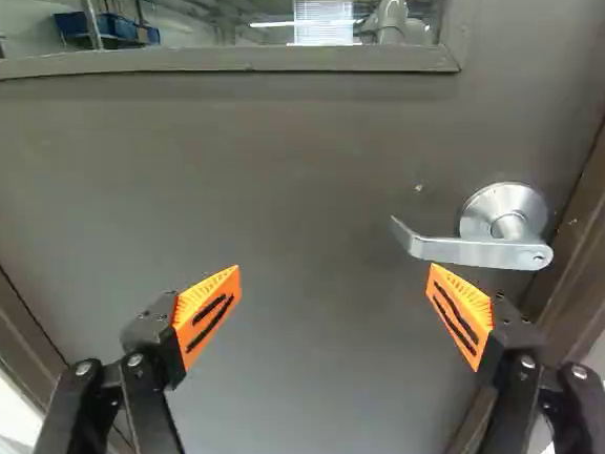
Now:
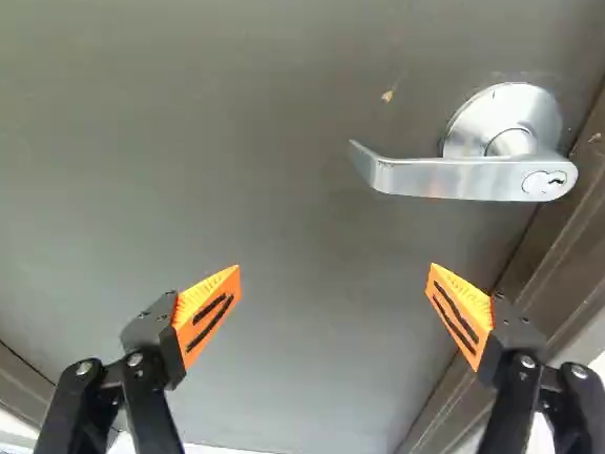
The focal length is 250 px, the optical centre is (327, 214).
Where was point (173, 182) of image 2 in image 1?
[255, 236]
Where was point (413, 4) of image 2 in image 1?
[438, 136]
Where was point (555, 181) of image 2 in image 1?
[537, 257]
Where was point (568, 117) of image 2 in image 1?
[552, 206]
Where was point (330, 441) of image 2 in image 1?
out of view
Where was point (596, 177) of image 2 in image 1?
[576, 249]
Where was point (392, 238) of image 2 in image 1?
[420, 285]
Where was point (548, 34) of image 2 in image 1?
[532, 153]
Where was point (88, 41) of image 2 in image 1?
[217, 145]
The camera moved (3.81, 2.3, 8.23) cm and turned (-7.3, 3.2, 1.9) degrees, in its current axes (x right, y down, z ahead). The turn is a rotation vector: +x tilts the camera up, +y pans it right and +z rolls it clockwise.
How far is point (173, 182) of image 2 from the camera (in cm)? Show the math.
In image 1: (255, 236)
Lens distortion: small
Corrected for the turn = (255, 236) rotated by (7.3, -3.2, -1.9) degrees = (240, 207)
Parallax in x = 240 - 173 = 67 px
Pixels from centre = 240 - 327 = -87 px
Depth = (focal length * move right - pixels from centre * move ahead) / parallax = (250 * 3.81 - (-87) * 8.23) / 67 = (952.5 - (-716.01)) / 67 = 1668.51 / 67 = 24.9 cm
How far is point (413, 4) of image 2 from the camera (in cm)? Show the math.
In image 1: (438, 136)
Lens distortion: small
Corrected for the turn = (438, 136) rotated by (7.3, -3.2, -1.9) degrees = (424, 98)
Parallax in y = 98 - 4 = 94 px
Pixels from centre = 98 - 214 = -116 px
Depth = (focal length * move down - pixels from centre * move ahead) / parallax = (250 * 2.3 - (-116) * 8.23) / 94 = (575 - (-954.68)) / 94 = 1529.68 / 94 = 16.3 cm
